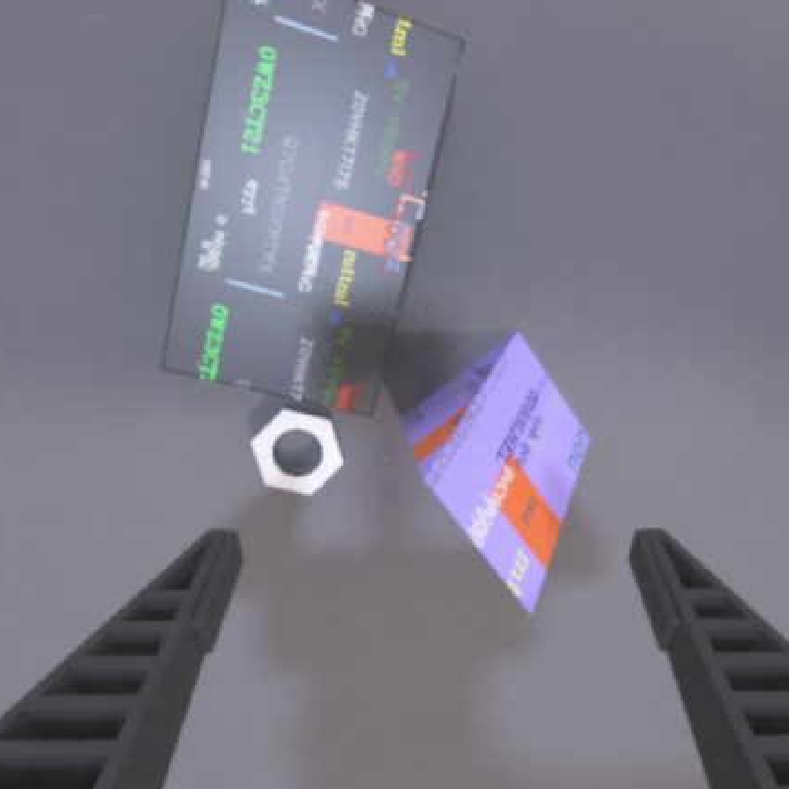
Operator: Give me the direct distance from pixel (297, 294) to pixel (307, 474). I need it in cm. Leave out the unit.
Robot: 6.4
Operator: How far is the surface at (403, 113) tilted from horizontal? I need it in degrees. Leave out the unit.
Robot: 0
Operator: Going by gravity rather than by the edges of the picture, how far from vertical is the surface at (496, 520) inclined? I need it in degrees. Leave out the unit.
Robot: 37
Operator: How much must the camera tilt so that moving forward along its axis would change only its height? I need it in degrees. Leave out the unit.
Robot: 11
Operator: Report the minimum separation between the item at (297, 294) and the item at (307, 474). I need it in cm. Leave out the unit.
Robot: 0.9
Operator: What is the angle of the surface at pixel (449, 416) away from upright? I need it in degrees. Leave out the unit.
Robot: 0
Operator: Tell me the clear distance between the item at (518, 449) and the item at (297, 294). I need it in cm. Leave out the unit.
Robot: 1.4
